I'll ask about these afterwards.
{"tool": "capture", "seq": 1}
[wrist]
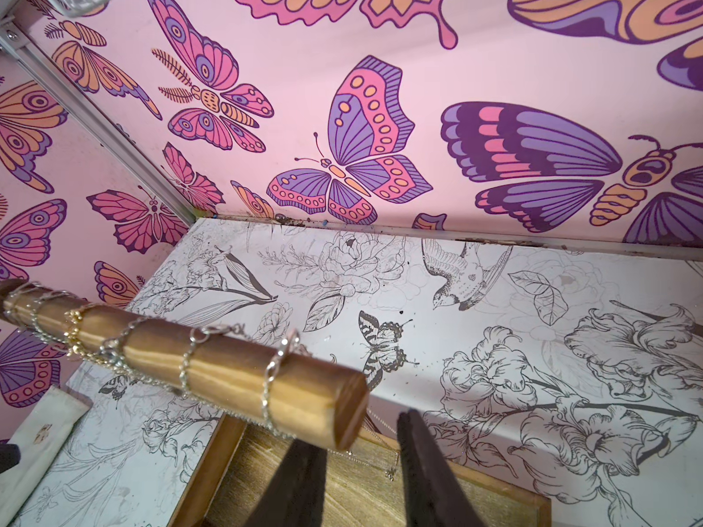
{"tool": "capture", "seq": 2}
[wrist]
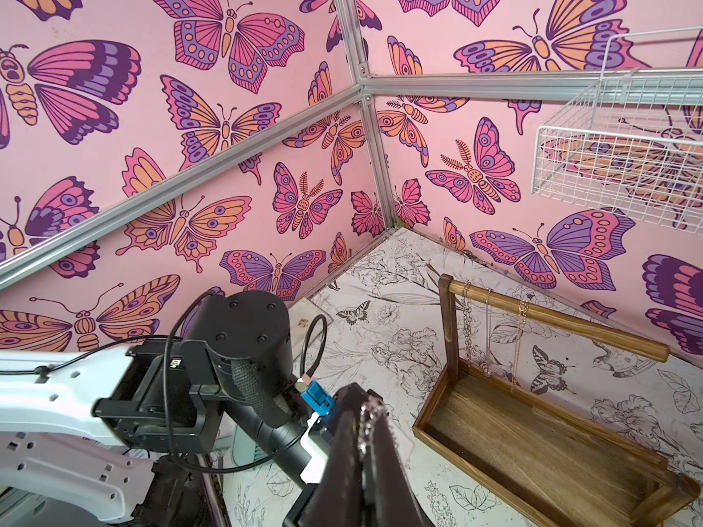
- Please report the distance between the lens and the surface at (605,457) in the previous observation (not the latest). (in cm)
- roughly 22.4 cm
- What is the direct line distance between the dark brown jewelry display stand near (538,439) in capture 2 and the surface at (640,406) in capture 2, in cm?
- roughly 16.8 cm
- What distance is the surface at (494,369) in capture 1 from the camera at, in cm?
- roughly 28.6 cm
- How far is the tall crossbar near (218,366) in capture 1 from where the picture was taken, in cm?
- roughly 8.3 cm
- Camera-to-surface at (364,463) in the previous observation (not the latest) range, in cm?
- roughly 28.2 cm
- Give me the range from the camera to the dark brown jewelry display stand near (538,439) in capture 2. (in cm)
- roughly 46.6 cm
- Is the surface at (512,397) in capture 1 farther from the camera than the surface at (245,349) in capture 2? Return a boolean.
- true
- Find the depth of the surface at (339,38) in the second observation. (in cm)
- roughly 70.1 cm
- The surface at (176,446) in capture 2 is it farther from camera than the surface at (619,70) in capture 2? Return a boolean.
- false
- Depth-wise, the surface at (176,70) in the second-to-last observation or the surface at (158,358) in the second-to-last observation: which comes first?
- the surface at (158,358) in the second-to-last observation
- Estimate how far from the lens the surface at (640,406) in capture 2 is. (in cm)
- roughly 46.1 cm
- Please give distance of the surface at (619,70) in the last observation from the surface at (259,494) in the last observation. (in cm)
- roughly 80.1 cm
